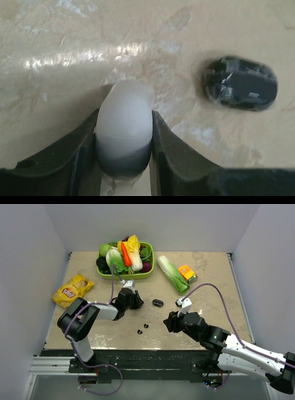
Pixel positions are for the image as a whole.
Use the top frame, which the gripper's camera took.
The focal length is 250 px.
[INFO] fingertips nearer the black charging case at pixel (242, 82) or the white egg-shaped charging case at pixel (125, 113): white egg-shaped charging case
